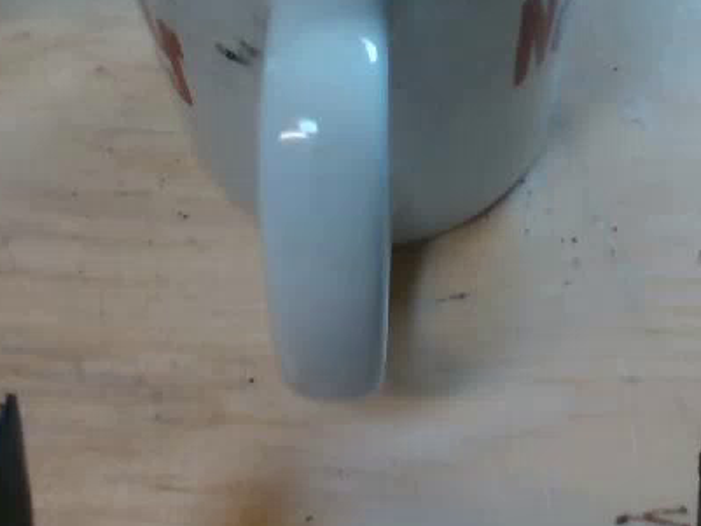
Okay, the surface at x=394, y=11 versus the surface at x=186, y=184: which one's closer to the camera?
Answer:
The surface at x=394, y=11
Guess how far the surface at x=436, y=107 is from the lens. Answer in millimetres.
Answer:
Around 179 mm
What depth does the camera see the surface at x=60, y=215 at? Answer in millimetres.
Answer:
Around 227 mm
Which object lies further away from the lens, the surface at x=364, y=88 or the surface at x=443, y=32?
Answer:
The surface at x=443, y=32
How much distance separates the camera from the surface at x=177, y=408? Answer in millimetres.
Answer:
Around 204 mm
